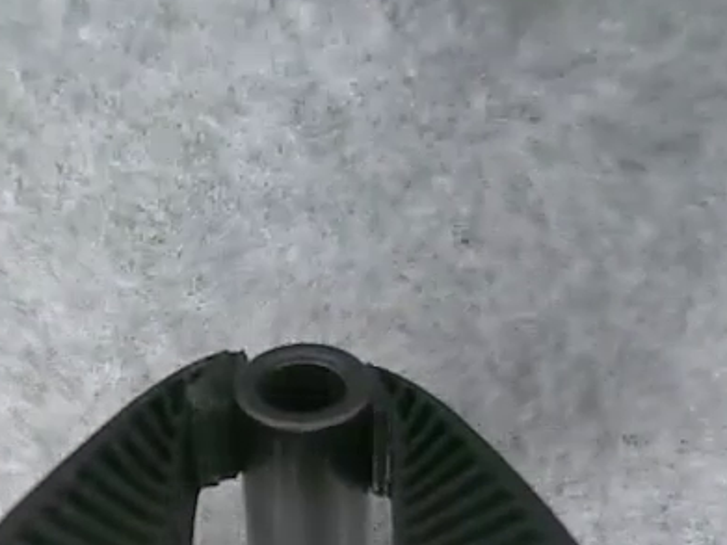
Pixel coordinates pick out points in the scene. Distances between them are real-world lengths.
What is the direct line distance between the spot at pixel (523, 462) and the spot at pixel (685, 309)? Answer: The distance is about 6.7 centimeters.
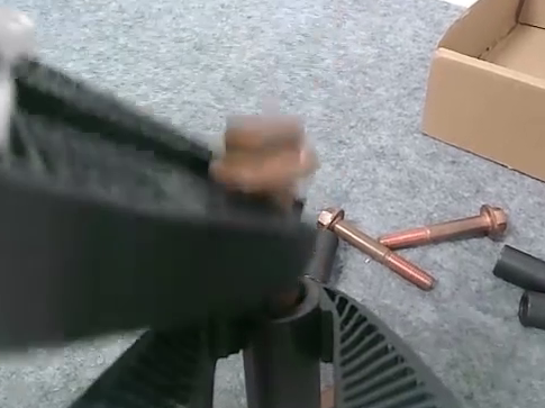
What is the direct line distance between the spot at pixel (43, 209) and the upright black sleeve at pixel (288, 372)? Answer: The distance is about 7.8 centimeters.
